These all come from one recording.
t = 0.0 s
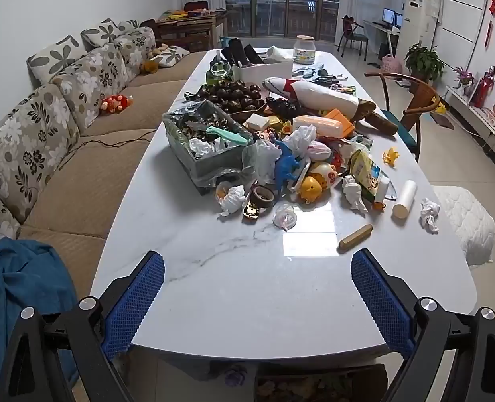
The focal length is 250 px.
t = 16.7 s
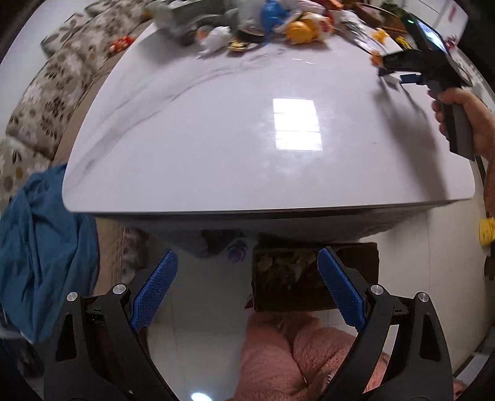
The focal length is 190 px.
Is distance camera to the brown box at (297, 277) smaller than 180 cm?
yes

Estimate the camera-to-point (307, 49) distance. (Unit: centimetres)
24.9

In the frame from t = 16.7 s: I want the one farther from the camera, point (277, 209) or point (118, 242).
point (118, 242)

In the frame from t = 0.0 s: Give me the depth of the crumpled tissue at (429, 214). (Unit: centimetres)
44.7

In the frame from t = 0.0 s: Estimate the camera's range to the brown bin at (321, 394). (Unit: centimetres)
67.7

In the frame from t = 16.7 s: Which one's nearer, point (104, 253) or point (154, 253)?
point (104, 253)

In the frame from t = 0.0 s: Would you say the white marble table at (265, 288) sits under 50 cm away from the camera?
yes

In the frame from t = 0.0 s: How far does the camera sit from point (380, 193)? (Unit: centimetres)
45.4

